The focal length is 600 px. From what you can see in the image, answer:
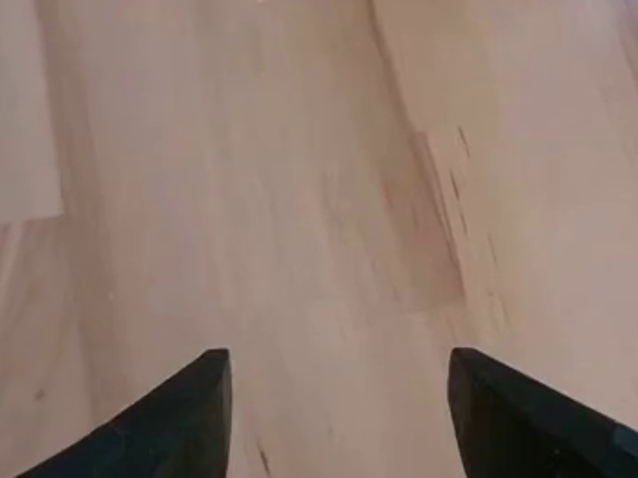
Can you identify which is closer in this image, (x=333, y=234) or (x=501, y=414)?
(x=501, y=414)

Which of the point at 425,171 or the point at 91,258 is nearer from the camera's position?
the point at 91,258

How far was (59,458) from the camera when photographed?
6.3 cm

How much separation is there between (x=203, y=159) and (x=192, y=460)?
0.164 m

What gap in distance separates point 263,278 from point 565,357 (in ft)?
0.390

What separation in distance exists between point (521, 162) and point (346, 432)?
133mm

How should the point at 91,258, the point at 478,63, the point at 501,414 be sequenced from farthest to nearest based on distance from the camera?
1. the point at 478,63
2. the point at 91,258
3. the point at 501,414

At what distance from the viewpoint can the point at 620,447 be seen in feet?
0.227

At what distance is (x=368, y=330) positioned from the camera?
0.711 feet

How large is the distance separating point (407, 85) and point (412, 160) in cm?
3.5

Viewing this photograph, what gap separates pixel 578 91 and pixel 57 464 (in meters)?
0.270

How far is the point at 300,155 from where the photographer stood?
0.234m

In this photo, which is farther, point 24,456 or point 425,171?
point 425,171

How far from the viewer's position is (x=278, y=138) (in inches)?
9.22

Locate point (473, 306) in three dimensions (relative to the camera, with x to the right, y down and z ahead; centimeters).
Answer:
(5.8, 2.6, 22.8)

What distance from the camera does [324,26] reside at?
0.840 ft

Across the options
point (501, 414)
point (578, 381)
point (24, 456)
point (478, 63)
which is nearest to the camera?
point (501, 414)

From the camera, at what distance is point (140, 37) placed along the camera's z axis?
236 mm

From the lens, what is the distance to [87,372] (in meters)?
0.192

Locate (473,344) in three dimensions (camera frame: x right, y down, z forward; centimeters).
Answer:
(5.7, 4.0, 22.3)

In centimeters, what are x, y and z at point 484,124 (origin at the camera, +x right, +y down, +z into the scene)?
(6.9, -4.8, 25.7)

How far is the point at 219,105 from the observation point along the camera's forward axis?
9.20 inches

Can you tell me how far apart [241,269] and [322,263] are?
0.030 metres
